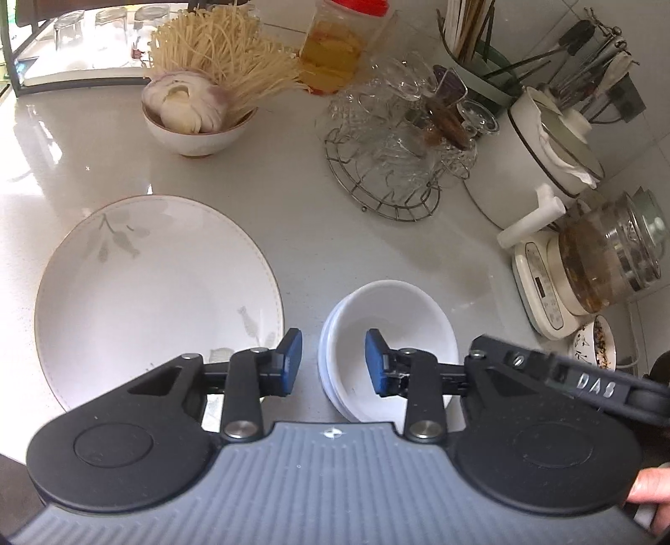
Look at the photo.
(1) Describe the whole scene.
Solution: A black two-fingered gripper with blue tips reaches over a pale kitchen counter, where a large plate and some white bowls sit. Behind them are a small bowl holding a garlic bulb, a bunch of pale, thin strands, a jar with a red lid and a wire rack of glassware. On the right are a white pot, kitchen utensils and a glass kettle on a white base, with part of a hand at the edge.
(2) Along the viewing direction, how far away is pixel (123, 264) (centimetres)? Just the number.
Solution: 20.4
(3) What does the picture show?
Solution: It shows a gripper above a kitchen counter with a plate, bowls, glassware and other kitchen items.
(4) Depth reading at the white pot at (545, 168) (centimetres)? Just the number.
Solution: 33.1
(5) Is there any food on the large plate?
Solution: No, the large plate is empty.
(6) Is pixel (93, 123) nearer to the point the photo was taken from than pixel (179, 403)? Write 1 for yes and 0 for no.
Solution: 0
